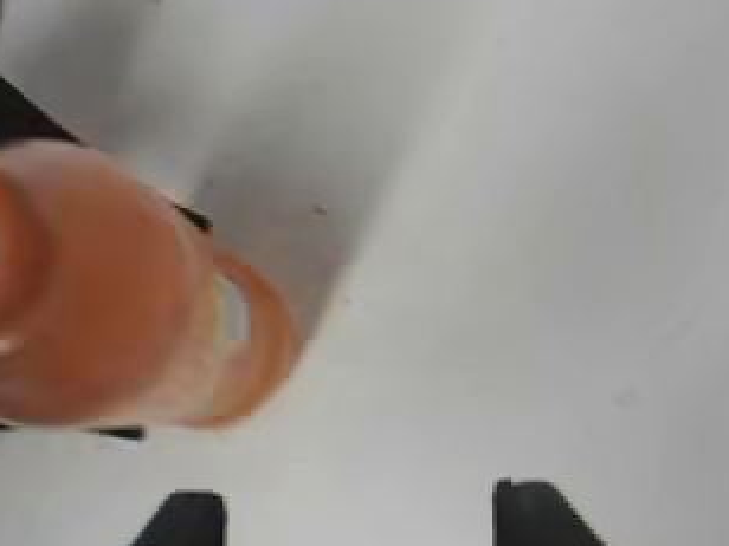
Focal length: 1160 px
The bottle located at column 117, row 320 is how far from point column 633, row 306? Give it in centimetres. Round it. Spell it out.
twenty-four centimetres
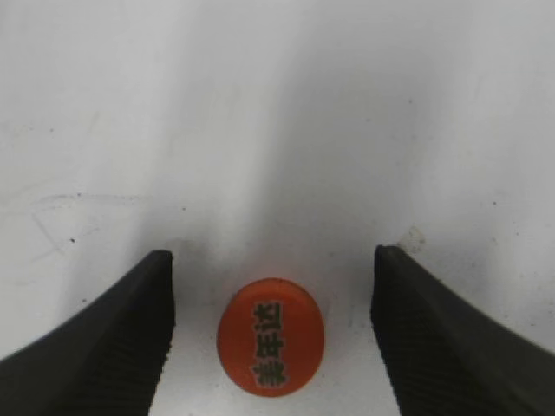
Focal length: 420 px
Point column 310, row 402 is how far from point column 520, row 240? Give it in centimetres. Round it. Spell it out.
seven centimetres
